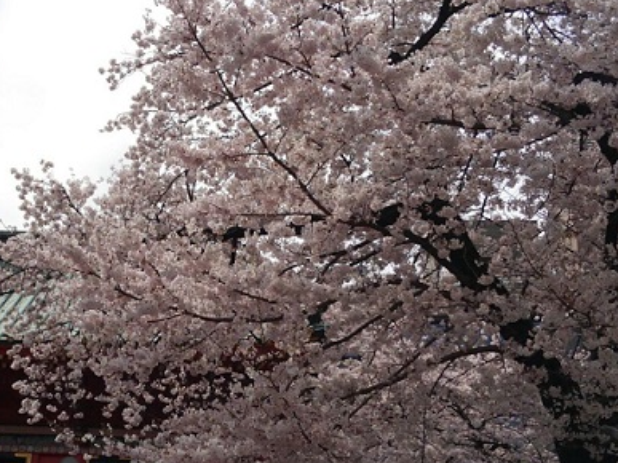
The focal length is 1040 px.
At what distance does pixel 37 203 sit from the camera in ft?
38.3

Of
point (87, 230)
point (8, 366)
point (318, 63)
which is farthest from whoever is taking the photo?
point (8, 366)

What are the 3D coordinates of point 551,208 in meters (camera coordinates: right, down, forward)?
(2.25, -0.21, 9.97)

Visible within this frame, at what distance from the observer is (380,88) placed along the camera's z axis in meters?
9.18

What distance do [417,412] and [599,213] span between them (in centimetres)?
295

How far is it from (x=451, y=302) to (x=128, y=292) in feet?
10.3

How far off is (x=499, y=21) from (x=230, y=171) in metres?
2.87

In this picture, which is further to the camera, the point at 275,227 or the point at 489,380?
the point at 489,380

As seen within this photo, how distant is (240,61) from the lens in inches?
367

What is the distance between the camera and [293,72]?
967 centimetres

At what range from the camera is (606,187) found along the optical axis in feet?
30.7

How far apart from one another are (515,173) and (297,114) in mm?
2098

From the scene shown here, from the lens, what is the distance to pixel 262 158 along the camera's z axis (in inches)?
405

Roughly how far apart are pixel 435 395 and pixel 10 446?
7.33 metres

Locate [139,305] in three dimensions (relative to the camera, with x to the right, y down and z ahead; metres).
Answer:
(-1.64, 0.72, 9.93)

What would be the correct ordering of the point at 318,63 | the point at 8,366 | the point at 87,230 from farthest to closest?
the point at 8,366 > the point at 87,230 > the point at 318,63

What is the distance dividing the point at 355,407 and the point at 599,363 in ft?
8.05

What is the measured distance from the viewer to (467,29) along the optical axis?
9721 mm

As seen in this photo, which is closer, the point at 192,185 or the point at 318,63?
the point at 318,63

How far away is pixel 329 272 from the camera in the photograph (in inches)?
400

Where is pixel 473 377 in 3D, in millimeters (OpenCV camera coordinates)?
(2108, 1889, 13519)

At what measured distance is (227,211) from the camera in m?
10.0

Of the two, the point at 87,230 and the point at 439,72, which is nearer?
the point at 439,72
